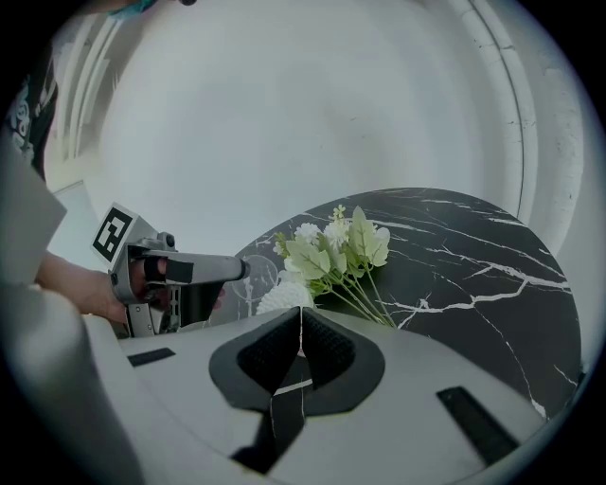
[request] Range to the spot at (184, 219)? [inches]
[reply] 28.2 inches.
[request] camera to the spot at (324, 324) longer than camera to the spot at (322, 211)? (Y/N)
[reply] N
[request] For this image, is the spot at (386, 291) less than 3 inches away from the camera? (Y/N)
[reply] N
